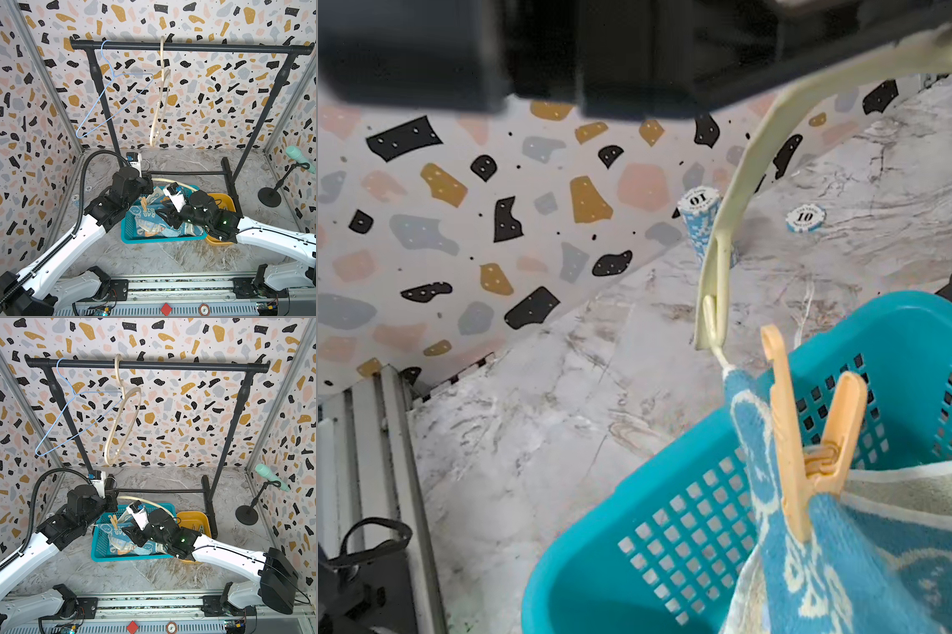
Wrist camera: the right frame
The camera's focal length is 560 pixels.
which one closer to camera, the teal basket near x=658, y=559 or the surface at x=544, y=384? The teal basket near x=658, y=559.
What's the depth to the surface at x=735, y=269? 540 mm.
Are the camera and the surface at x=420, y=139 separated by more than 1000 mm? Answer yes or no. No.
